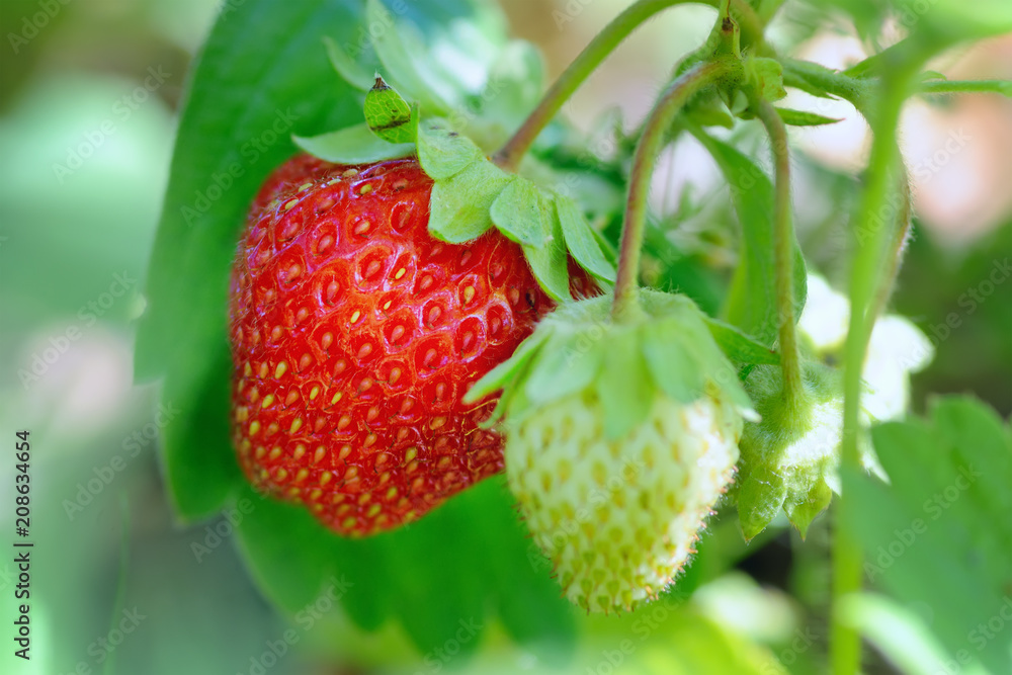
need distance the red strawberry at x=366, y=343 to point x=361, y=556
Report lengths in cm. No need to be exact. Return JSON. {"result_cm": 5}
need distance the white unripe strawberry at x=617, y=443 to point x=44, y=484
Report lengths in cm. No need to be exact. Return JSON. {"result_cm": 10}
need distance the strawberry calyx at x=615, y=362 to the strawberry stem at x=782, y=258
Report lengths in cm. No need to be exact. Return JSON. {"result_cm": 2}
